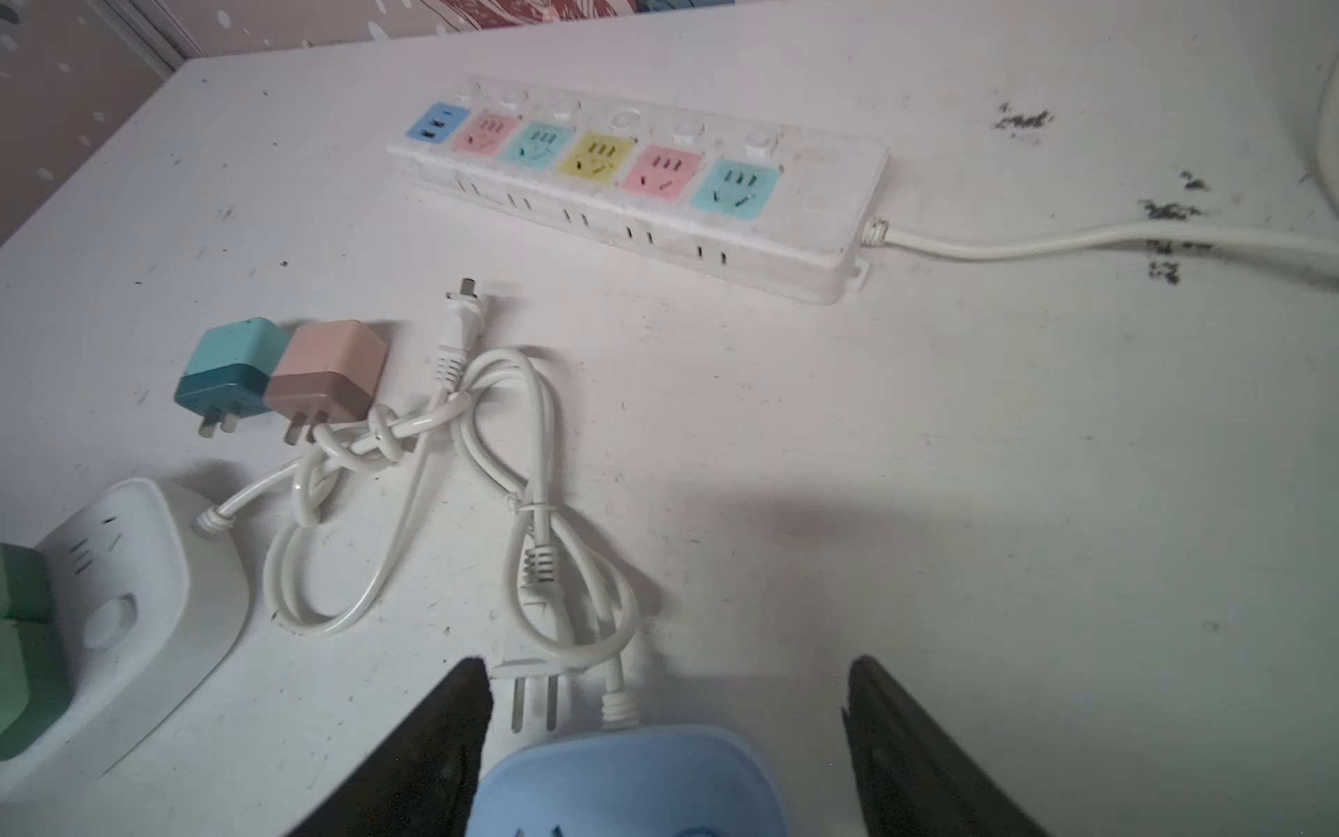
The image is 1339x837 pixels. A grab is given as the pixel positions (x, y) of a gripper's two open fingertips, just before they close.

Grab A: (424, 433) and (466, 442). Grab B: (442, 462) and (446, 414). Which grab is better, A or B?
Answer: B

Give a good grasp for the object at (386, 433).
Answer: [[395, 488], [411, 407]]

